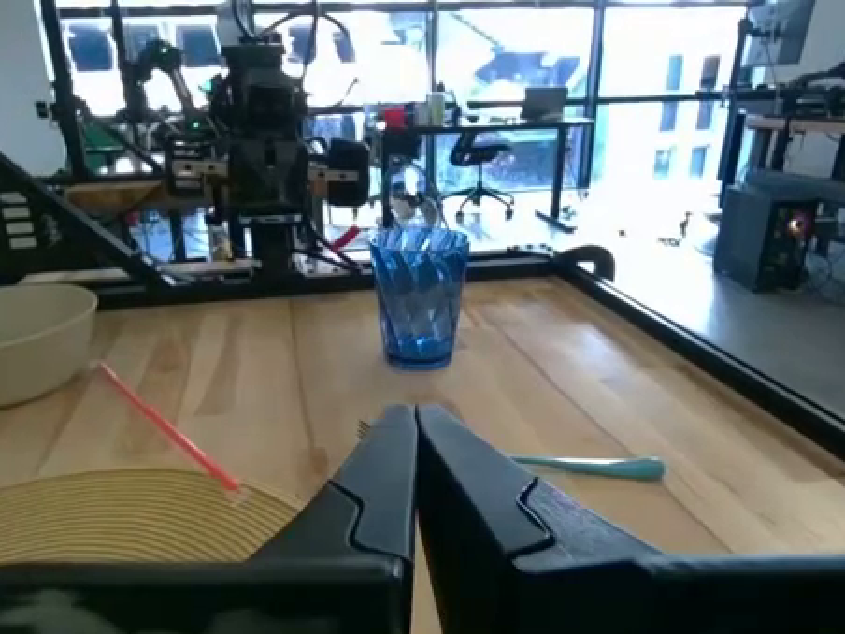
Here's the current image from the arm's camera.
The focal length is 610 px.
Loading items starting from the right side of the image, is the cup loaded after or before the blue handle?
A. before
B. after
B.
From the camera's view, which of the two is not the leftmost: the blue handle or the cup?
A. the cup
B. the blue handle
B.
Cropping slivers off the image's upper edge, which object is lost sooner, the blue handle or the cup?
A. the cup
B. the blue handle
A.
